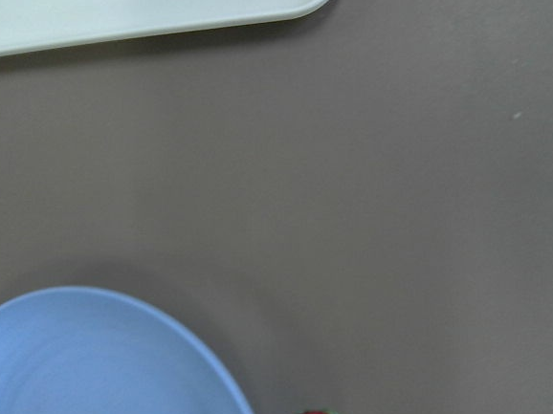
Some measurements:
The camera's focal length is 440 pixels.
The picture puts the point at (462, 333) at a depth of twenty-three centimetres.
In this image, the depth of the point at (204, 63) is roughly twenty-seven centimetres.
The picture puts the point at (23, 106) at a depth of thirty centimetres.
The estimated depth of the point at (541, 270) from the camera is twenty-two centimetres.
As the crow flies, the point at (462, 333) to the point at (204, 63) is twenty-one centimetres.
